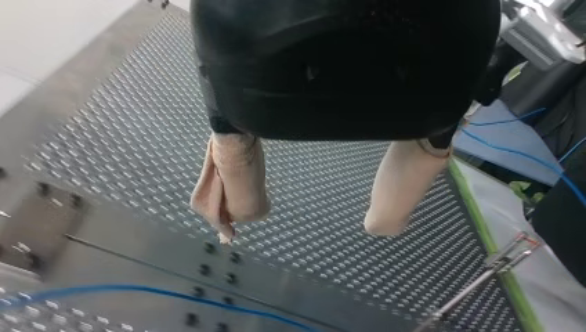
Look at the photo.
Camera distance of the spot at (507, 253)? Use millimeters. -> 509
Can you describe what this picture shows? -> A black gripper with two pale, covered fingers hangs over a shiny metal surface with a dense pattern of small marks, with blue cables and other equipment around it.
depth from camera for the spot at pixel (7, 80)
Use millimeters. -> 511
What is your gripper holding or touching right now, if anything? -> My gripper doesn't appear to be holding anything.
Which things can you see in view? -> I can see a black gripper with two pale fingers, a patterned metal surface, blue cables, thin metal rods, a green strip and some dark bolts or holes.
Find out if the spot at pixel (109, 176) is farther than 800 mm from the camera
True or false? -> false
